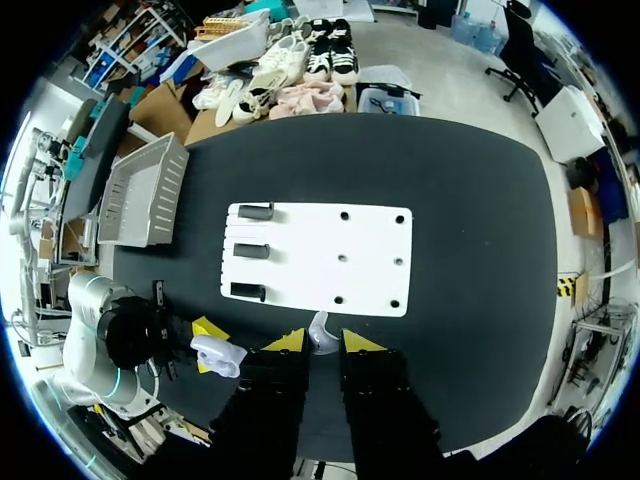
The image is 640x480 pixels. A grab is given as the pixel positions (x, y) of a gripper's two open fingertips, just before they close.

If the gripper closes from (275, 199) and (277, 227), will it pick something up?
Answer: Yes

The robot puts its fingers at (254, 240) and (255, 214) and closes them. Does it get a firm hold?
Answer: No

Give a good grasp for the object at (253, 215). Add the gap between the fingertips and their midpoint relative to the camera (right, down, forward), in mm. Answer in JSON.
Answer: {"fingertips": [[259, 227], [261, 201]], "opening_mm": 42, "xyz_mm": [-101, -58, 318]}

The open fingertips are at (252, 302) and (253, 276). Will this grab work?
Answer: Yes

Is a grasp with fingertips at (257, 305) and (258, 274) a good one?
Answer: Yes

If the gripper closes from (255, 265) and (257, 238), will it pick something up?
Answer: Yes

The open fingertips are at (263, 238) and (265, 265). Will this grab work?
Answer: Yes

